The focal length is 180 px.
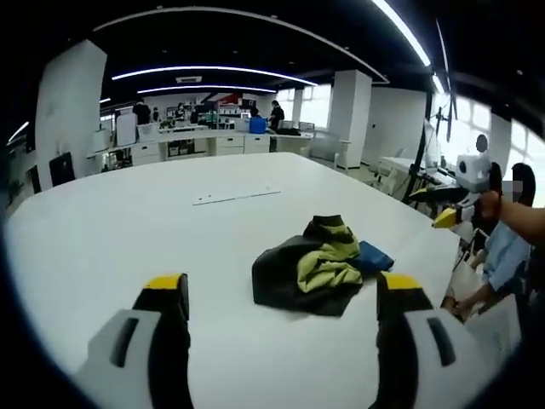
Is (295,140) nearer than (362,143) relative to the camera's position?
Yes

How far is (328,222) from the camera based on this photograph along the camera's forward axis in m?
0.280

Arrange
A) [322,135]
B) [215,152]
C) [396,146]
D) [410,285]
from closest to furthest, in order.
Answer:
1. [410,285]
2. [215,152]
3. [322,135]
4. [396,146]

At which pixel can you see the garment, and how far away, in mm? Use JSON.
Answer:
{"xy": [316, 271], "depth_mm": 251}

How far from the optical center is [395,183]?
2124 mm

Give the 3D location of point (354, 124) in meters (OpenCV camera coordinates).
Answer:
(1.841, -1.872, 3.933)

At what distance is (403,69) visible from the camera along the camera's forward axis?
2.582 m

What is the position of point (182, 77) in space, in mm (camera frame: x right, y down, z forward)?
(-3229, -4045, 4222)

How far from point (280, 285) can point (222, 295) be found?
0.090 meters

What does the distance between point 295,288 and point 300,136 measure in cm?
284.0

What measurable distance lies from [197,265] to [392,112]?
5.466m

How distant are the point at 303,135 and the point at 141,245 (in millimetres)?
3024

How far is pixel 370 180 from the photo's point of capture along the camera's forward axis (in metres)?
3.416

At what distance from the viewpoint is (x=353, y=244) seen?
0.931ft

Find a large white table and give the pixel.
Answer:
(101, 230)

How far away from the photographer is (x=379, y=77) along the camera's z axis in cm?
347.3

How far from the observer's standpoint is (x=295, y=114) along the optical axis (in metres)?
6.097

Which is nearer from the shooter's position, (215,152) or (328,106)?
(215,152)

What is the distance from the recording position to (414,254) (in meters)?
0.342
